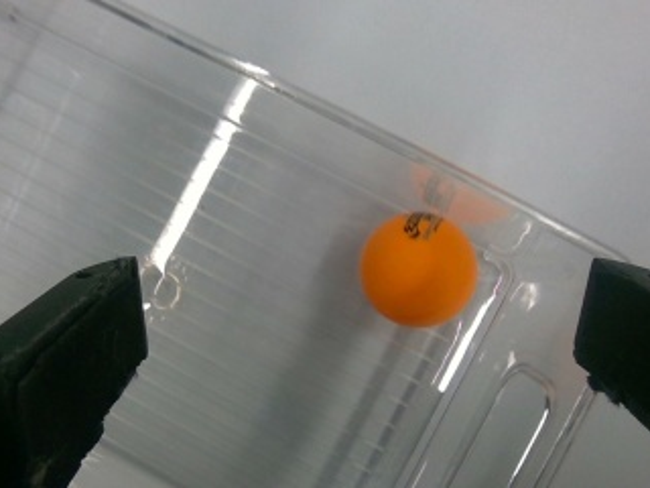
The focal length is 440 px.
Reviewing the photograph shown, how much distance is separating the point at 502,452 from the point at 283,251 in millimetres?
127

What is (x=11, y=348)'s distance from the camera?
2.23 inches

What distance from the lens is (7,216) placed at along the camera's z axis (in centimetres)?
19.7

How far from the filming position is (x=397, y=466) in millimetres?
190

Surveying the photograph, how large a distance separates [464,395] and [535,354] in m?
0.034

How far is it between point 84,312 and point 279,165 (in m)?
0.129

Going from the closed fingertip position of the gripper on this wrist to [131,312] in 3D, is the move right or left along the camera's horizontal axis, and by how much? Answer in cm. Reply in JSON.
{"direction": "left", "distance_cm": 4.4}

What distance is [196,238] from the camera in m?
0.190

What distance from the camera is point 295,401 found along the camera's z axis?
0.627 feet

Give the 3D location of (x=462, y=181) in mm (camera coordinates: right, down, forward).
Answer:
(58, -26, 186)

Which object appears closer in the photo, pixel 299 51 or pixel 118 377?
pixel 118 377

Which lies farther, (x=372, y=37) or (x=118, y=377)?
(x=372, y=37)

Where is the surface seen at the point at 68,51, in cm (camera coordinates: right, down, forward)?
(-11.5, -8.6, 19.4)

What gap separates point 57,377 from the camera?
0.202ft

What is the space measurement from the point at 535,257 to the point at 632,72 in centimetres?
8.5

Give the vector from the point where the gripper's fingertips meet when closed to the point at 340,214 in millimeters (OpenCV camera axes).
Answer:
(-2, -20, 73)

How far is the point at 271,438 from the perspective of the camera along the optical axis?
0.632ft

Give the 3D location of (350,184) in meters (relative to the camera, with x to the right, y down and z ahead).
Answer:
(0.011, -0.025, 0.187)

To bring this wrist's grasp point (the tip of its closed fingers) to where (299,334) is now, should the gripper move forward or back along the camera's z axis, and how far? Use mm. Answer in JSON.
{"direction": "forward", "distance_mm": 76}

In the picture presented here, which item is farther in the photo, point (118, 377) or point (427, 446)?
point (427, 446)

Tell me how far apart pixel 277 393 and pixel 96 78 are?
0.160 metres

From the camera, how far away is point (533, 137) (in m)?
0.184

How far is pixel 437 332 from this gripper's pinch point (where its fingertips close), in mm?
88

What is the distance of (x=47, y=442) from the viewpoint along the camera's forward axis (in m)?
0.060

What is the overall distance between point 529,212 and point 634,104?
61mm
